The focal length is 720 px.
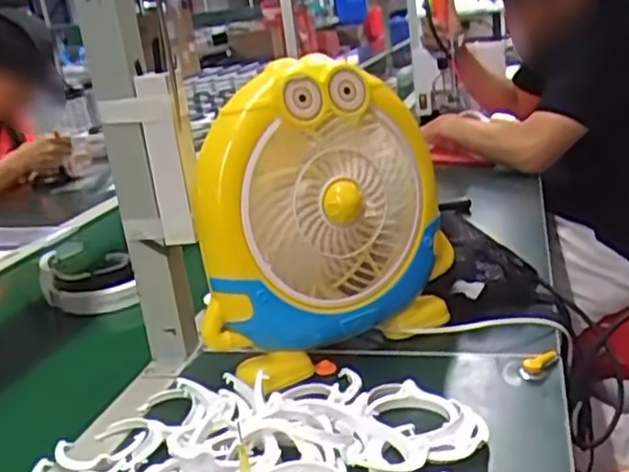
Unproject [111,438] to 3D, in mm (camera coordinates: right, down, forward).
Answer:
(-168, 168, 599)

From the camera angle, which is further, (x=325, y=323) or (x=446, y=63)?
(x=446, y=63)

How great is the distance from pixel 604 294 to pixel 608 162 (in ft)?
0.863

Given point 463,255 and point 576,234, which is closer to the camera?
point 463,255

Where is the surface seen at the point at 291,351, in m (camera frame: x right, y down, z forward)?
(-0.021, 0.105, 0.658)

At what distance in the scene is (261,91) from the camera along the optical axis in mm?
619

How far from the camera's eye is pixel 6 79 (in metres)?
1.549

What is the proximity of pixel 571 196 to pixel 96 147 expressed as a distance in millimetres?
1325

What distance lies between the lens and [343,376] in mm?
647

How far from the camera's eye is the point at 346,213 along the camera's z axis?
632 millimetres

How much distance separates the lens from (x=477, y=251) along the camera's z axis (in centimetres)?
77.0

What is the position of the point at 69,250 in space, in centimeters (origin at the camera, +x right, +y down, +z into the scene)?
(-42.9, 2.5, 126.5)

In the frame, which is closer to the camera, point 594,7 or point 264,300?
point 264,300

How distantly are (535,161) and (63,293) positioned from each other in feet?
2.750

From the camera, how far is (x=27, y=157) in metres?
1.579

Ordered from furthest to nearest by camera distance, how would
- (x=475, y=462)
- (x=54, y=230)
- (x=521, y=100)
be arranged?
(x=521, y=100)
(x=54, y=230)
(x=475, y=462)

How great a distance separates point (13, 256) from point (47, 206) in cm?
58.4

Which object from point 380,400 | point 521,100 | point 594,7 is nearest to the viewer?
point 380,400

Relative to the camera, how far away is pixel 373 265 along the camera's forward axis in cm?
75.8

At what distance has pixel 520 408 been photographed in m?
0.581

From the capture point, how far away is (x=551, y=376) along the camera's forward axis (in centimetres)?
61.4

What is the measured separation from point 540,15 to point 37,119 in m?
1.181

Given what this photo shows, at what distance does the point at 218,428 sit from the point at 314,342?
12.8cm
